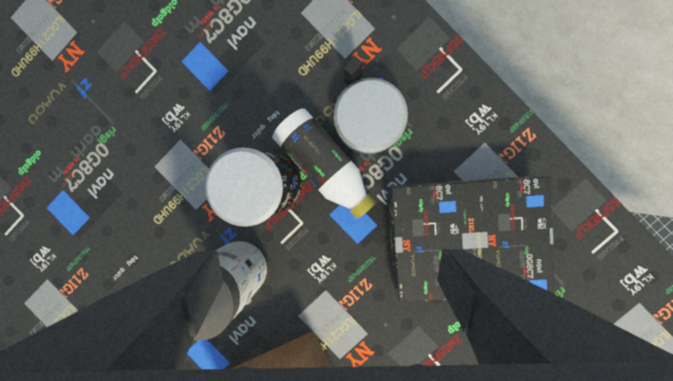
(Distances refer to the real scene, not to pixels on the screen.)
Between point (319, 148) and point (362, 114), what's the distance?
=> 6.4 centimeters
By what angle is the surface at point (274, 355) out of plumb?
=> 0°
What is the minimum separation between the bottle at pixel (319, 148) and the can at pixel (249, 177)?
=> 0.4 centimeters
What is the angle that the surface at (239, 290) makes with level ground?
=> 90°
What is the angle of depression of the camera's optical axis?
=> 85°
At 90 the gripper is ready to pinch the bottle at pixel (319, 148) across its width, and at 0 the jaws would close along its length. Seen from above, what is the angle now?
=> 49°
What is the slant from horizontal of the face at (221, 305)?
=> 57°
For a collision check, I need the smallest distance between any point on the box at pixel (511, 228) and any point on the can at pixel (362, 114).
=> 4.4 centimeters
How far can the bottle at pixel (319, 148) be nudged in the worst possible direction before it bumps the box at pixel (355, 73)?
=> 6.0 centimeters
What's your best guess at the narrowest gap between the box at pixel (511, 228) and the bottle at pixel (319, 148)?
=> 1.8 centimeters
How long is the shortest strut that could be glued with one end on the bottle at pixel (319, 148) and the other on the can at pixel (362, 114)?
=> 0.9 centimeters
